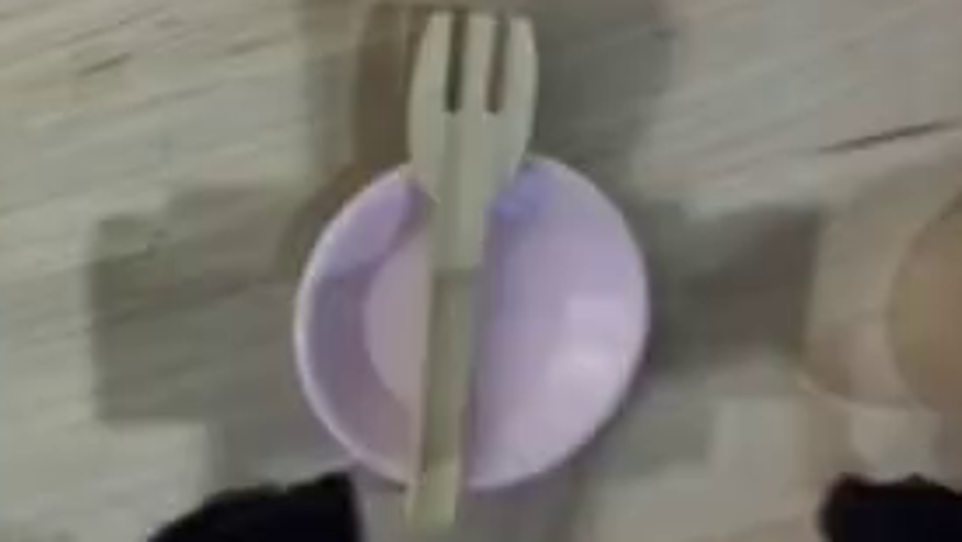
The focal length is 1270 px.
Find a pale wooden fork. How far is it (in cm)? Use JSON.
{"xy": [474, 89], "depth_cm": 25.7}
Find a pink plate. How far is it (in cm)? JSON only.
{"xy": [568, 277], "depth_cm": 28.4}
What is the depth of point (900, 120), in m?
0.29
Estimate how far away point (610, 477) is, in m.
0.31
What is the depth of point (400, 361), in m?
0.29
